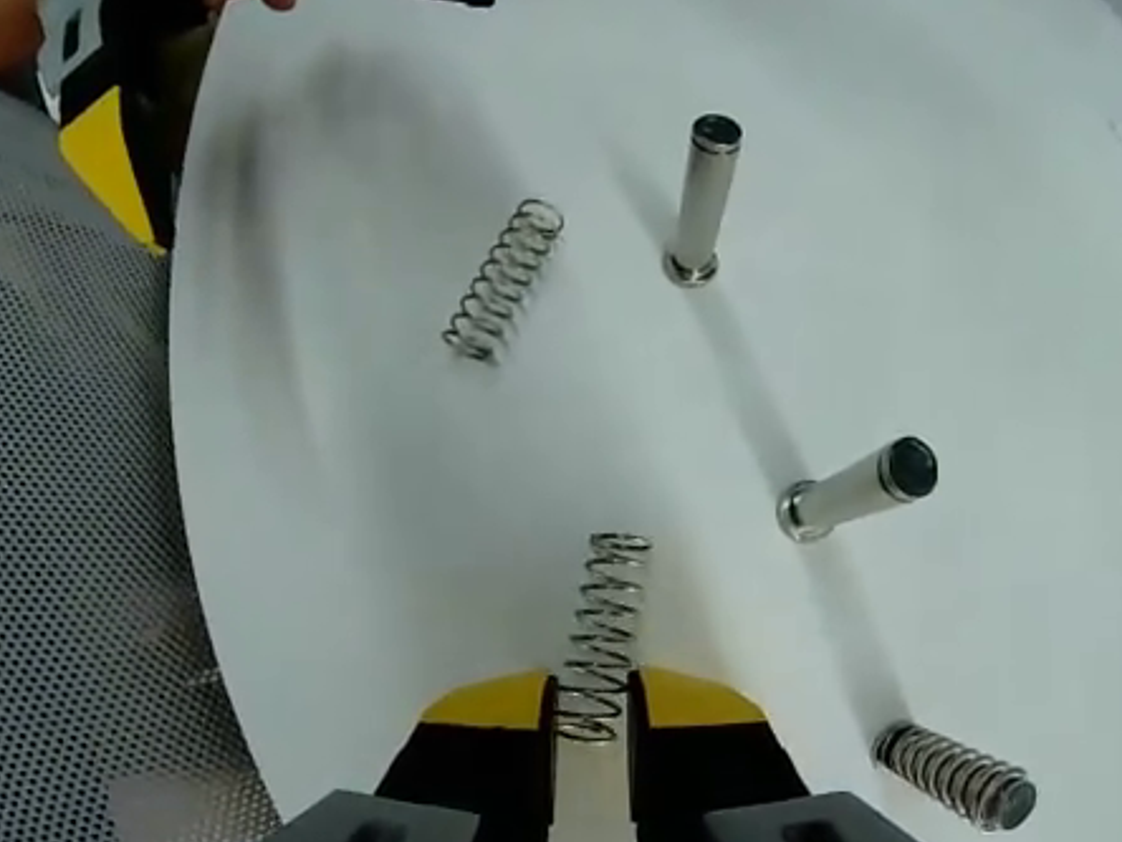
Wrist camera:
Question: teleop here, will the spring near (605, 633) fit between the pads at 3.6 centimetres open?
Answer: yes

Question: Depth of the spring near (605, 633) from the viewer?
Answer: 129 millimetres

